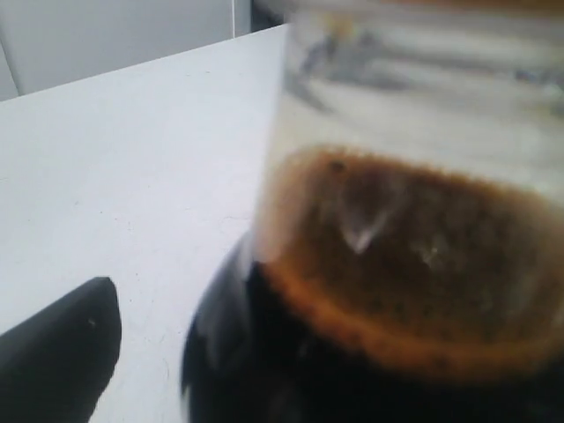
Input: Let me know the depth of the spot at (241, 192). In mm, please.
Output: 369
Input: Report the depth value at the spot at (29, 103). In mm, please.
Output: 465
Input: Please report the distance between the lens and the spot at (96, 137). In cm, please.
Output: 42
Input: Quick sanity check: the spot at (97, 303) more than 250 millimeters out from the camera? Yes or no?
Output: no
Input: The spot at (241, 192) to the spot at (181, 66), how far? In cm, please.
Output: 26
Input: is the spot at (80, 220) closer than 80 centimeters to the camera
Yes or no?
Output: yes
